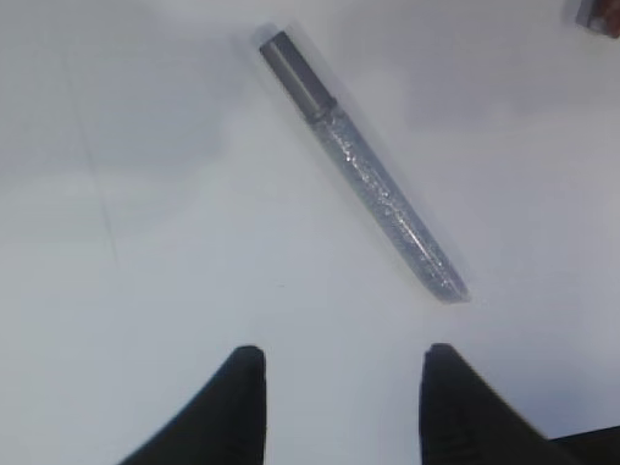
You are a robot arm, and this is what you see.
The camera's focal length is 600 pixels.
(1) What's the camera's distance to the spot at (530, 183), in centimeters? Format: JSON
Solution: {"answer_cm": 25.0}
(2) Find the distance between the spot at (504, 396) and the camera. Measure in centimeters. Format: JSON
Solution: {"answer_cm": 27.6}
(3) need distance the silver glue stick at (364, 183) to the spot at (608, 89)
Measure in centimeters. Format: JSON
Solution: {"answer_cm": 11.0}
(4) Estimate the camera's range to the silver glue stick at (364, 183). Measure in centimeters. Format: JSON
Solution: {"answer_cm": 23.1}
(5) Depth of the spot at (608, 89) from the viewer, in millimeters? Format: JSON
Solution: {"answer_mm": 244}
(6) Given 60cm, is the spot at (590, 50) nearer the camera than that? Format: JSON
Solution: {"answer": true}
